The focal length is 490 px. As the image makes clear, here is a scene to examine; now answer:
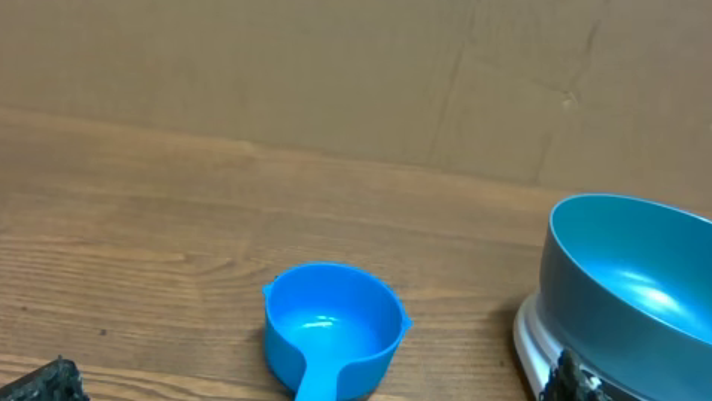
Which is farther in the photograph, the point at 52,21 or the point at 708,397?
the point at 52,21

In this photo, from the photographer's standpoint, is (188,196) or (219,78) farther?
(219,78)

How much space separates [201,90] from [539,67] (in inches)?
15.96

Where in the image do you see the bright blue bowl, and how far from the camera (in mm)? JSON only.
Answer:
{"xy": [668, 301], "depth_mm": 379}

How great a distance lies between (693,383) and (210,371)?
0.270m

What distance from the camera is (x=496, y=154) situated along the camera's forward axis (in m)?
0.642

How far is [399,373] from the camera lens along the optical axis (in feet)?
1.042

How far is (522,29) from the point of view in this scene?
0.568 meters

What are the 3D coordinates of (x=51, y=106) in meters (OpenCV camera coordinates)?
(-0.381, -0.118, 0.580)

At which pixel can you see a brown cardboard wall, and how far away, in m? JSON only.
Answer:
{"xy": [292, 38], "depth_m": 0.559}

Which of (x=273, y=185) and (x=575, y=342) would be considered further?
(x=273, y=185)

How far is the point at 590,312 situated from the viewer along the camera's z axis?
28.3 cm

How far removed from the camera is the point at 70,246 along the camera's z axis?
0.364 m

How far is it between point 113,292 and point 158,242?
6.9 centimetres

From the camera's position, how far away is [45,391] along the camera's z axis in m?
0.078

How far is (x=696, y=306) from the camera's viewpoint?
368 millimetres

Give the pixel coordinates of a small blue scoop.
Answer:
(325,345)

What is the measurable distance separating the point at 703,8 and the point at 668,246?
34.4cm

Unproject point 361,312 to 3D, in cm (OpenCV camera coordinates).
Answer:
(0.3, 7.6, 32.8)

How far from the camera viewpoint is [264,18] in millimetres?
546
